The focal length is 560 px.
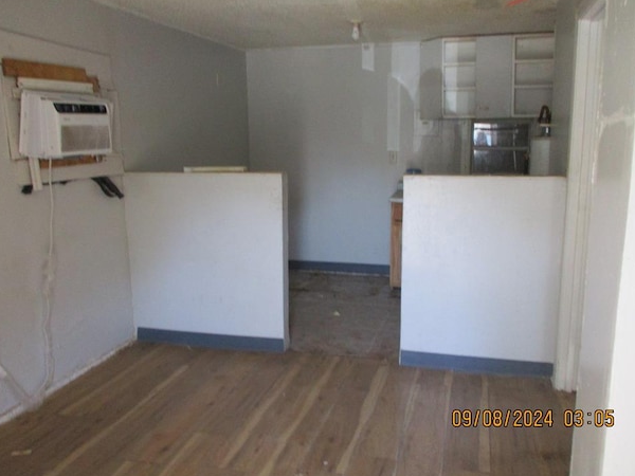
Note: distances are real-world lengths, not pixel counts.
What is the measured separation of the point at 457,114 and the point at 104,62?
283 cm

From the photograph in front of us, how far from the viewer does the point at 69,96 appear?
289 centimetres

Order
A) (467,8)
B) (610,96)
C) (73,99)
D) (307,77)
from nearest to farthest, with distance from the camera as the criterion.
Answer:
(610,96) < (73,99) < (467,8) < (307,77)

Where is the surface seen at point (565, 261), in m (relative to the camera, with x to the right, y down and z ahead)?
(1.30, 0.12, 2.91)

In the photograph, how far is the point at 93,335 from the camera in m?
3.34

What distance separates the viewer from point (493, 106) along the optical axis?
14.8 ft

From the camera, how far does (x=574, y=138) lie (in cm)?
274

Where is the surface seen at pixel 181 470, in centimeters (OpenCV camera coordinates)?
(-57, 97, 232)

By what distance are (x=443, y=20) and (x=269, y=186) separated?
70.7 inches

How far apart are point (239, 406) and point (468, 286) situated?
1.41 metres

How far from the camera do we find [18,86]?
268cm

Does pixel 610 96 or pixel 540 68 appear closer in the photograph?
pixel 610 96

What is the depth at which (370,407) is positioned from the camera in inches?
112

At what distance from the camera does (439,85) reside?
15.6ft

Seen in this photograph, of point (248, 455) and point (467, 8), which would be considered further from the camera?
point (467, 8)

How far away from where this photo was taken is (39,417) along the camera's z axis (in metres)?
2.77

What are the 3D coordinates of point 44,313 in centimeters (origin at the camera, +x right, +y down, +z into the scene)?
(-144, 40, 293)

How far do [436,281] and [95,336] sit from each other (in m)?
2.06

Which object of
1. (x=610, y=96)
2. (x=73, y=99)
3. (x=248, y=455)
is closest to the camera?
(x=610, y=96)

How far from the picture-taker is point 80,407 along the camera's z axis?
9.39ft

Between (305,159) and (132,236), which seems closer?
(132,236)

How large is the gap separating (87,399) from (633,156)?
2.78 m

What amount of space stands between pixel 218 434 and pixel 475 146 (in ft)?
10.7
